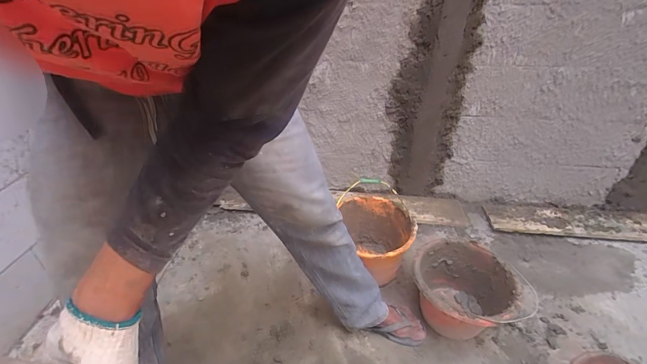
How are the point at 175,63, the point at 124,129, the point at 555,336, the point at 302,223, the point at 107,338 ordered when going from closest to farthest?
the point at 175,63 < the point at 107,338 < the point at 124,129 < the point at 302,223 < the point at 555,336

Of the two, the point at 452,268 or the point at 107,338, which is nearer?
the point at 107,338

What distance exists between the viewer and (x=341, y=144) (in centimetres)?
143.5

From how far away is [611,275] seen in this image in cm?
113.6

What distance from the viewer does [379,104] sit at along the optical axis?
1.294 meters

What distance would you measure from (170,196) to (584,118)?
140.2 centimetres

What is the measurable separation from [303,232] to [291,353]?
1.344 ft

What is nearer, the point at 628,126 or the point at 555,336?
the point at 555,336

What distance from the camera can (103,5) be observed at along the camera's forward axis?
0.712 feet

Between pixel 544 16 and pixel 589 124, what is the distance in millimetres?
447

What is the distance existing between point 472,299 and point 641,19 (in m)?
0.956

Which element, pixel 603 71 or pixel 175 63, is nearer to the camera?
pixel 175 63

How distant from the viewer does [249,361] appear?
0.922 m

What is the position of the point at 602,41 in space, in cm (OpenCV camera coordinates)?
(86.3, -43.5, 103.0)

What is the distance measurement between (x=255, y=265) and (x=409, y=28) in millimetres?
988

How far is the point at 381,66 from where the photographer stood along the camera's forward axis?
1.215 meters

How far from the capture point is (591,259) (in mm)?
1201

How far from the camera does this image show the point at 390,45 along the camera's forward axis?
1.164 m

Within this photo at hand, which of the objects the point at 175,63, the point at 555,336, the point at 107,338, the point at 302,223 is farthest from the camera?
the point at 555,336

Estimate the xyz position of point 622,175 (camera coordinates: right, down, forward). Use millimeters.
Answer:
(1150, -25, 1277)

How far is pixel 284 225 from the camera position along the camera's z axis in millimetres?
758

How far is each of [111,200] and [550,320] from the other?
3.975 ft

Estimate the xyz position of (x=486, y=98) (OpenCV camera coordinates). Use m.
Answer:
(0.597, -0.304, 1.216)
